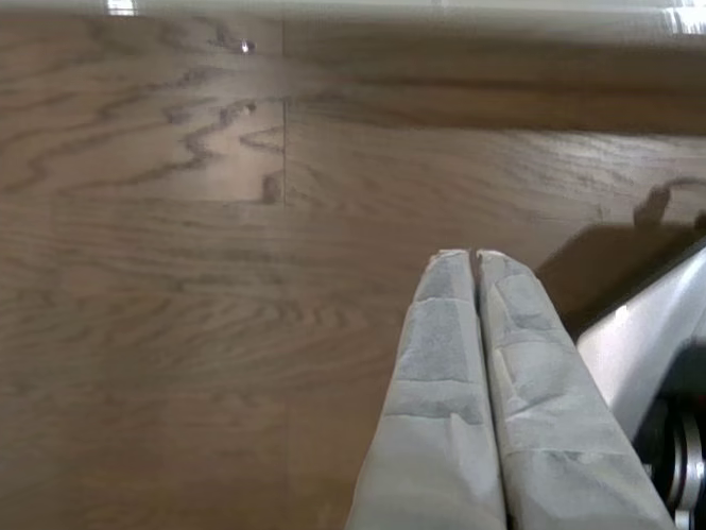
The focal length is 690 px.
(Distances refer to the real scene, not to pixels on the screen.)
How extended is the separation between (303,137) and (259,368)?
31.0 cm

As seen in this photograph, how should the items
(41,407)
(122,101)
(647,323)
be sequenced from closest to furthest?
(647,323) < (122,101) < (41,407)

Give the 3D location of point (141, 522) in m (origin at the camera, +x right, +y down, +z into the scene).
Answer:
(-0.306, 0.375, 1.006)

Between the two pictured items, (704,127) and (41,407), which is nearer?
(704,127)

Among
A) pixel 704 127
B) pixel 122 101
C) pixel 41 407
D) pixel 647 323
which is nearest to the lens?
pixel 647 323

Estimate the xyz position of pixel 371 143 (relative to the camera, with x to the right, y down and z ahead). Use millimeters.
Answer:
(24, -147, 860)

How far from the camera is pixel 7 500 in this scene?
1034mm

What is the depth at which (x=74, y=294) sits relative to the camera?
956mm

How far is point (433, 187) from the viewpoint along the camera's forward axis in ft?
2.820

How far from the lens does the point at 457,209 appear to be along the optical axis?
33.92 inches

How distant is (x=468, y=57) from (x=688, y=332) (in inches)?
16.28

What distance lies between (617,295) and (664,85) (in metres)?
0.258

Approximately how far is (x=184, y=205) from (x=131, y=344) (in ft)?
0.685

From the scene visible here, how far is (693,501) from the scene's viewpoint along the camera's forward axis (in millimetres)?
671

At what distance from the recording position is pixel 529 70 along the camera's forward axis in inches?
32.19

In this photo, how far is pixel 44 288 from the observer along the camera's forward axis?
0.960 m

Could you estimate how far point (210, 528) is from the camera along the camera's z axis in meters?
0.990

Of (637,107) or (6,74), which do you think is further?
(6,74)

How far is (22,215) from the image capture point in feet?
3.093

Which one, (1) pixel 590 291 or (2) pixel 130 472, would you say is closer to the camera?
(1) pixel 590 291

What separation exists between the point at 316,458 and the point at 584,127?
21.96 inches

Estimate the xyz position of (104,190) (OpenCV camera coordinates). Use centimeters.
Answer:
(-31.6, -9.3, 92.0)

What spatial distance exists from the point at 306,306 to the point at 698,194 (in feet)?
1.678
